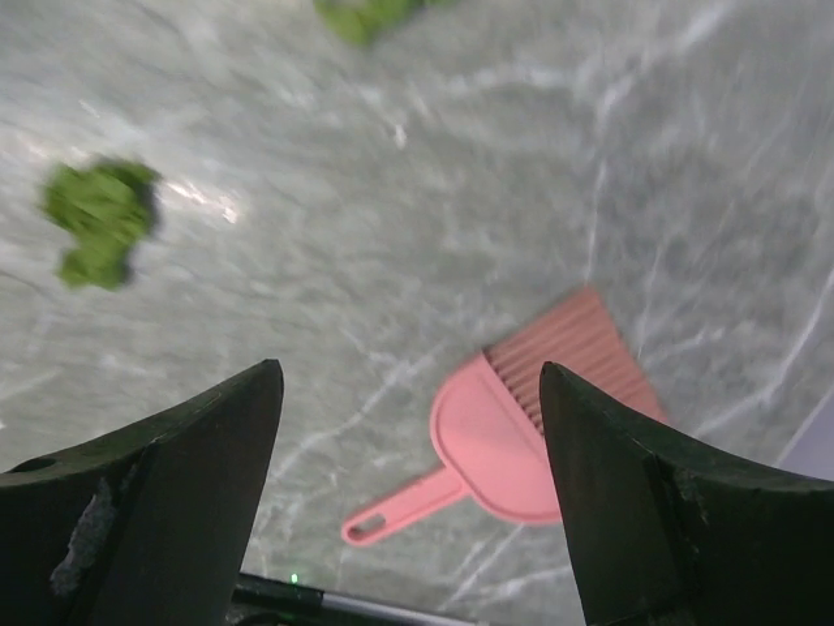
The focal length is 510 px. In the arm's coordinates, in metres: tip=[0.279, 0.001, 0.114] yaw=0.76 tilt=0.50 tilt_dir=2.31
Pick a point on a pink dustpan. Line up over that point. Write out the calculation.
Pink dustpan: pixel (485, 424)
Going straight down, the gripper lands at: (415, 271)
Offset right in the picture ≈ 0.036 m
Offset up in the picture ≈ -0.087 m
Picture right, in the arm's axes = (cos(yaw), sin(yaw)) = (cos(0.76), sin(0.76)) = (0.725, 0.689)
Picture up, in the arm's axes = (-sin(yaw), cos(yaw)) = (-0.689, 0.725)
Move = offset right · picture right + offset up · picture up = 0.036 · (0.725, 0.689) + (-0.087) · (-0.689, 0.725) = (0.086, -0.038) m
New position = tip + move = (0.279, 0.001) + (0.086, -0.038) = (0.365, -0.037) m
Length of the move = √(0.086² + (-0.038)²) = 0.094 m
Lined up to begin with (within 0.02 m)? 0.094 ≥ 0.02, so no
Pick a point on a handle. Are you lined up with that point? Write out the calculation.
Handle: pixel (438, 489)
Going straight down, the gripper lands at: (415, 271)
Offset right in the picture ≈ 0.011 m
Offset up in the picture ≈ -0.133 m
Picture right, in the arm's axes = (cos(yaw), sin(yaw)) = (cos(0.76), sin(0.76)) = (0.725, 0.689)
Picture up, in the arm's axes = (-sin(yaw), cos(yaw)) = (-0.689, 0.725)
Move = offset right · picture right + offset up · picture up = 0.011 · (0.725, 0.689) + (-0.133) · (-0.689, 0.725) = (0.100, -0.089) m
New position = tip + move = (0.279, 0.001) + (0.100, -0.089) = (0.379, -0.088) m
Length of the move = √(0.100² + (-0.089)²) = 0.134 m
Lined up (within 0.02 m)? 0.134 ≥ 0.02, so no
